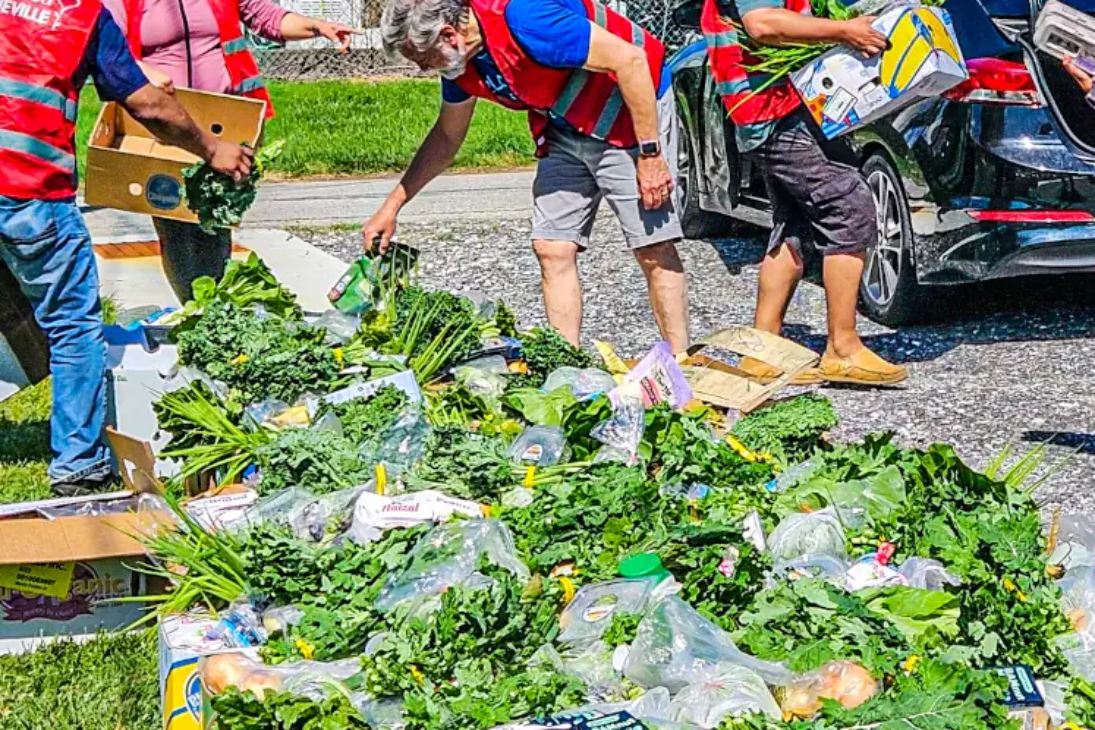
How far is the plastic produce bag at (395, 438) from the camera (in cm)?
418.4
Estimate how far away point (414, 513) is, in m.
3.721
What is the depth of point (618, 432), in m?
4.316
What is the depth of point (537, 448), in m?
4.180
